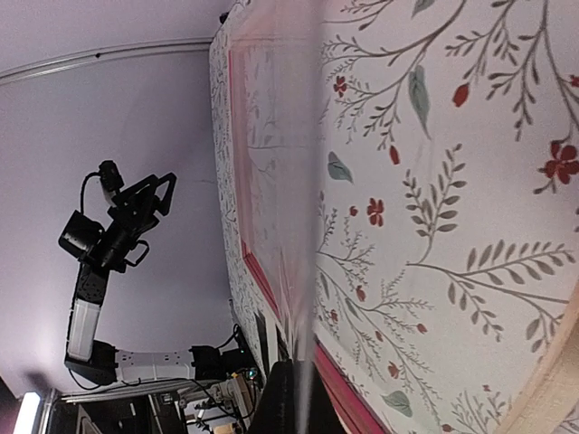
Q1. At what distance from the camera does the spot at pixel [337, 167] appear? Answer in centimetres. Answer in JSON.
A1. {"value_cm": 20.0}

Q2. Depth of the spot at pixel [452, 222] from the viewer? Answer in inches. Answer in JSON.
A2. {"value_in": 4.6}

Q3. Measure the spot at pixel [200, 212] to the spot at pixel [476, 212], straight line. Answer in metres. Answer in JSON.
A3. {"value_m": 0.749}

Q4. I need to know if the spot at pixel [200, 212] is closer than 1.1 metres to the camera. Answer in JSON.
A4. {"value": true}

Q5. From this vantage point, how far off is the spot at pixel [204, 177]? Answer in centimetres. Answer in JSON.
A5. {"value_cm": 76.8}

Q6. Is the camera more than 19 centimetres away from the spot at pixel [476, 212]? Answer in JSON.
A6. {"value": false}

